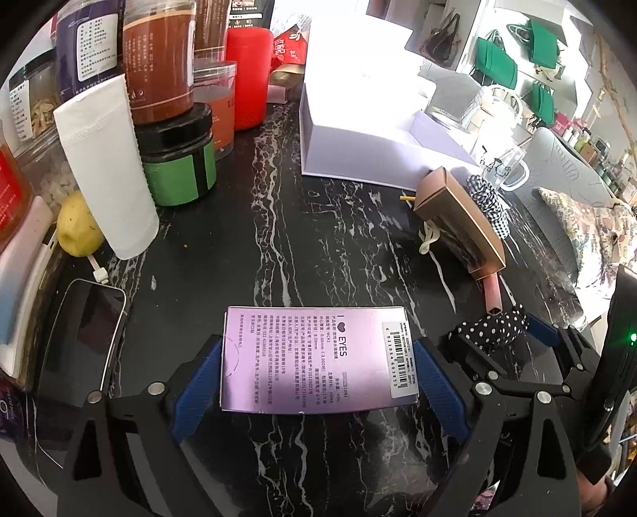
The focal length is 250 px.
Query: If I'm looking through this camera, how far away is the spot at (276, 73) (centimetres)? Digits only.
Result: 33.3
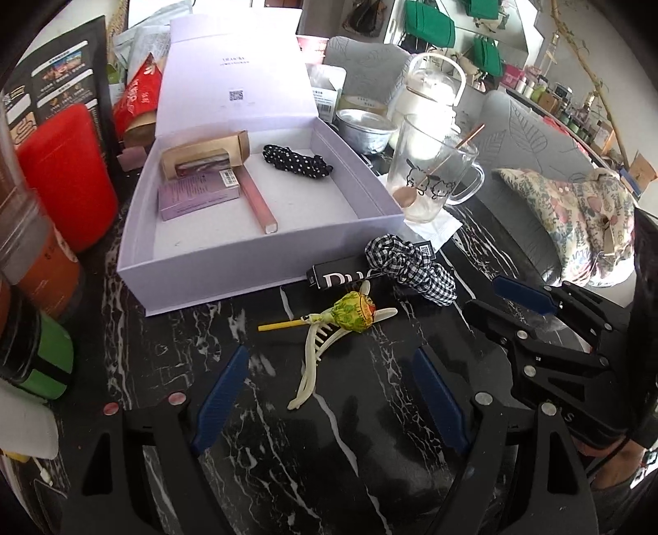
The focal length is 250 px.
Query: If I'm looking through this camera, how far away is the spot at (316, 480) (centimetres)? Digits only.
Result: 12.5
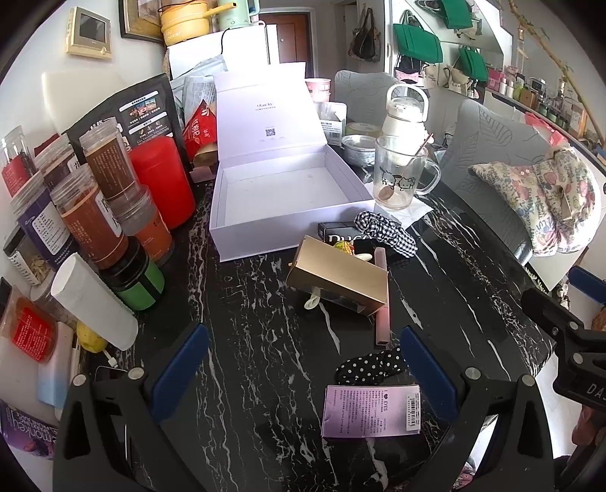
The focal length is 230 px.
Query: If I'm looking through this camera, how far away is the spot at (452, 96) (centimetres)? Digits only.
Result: 148.9
